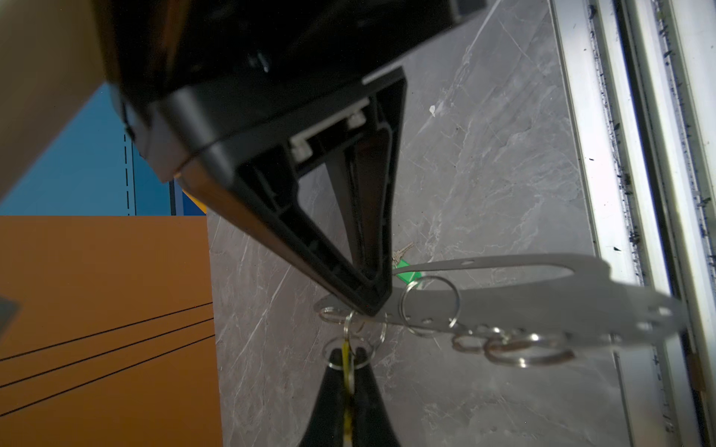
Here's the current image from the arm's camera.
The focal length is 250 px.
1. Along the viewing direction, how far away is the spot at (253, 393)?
20.7 inches
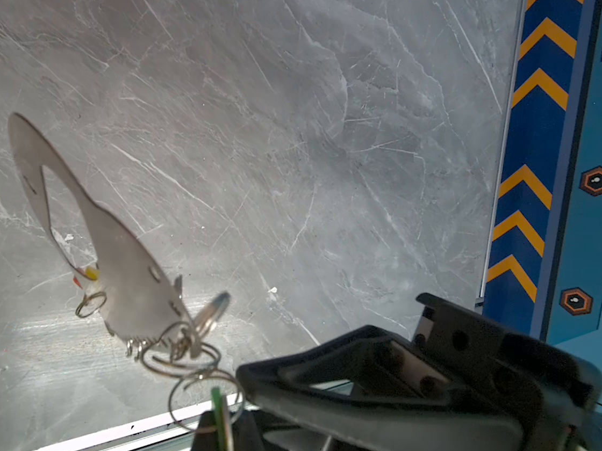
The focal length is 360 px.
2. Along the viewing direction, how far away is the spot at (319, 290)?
20.2 inches
